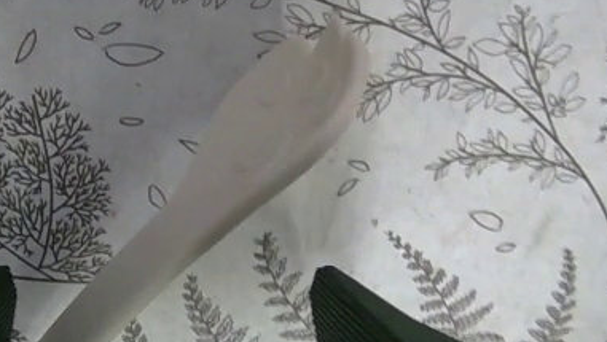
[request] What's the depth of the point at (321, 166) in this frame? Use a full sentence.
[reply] The depth at the point at (321, 166) is 5.9 in.
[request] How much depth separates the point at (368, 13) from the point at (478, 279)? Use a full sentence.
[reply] The depth of the point at (478, 279) minus the depth of the point at (368, 13) comes out to 1.2 in.
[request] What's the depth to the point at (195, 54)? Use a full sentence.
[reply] Judging by eye, the point at (195, 54) is 5.3 in from the camera.
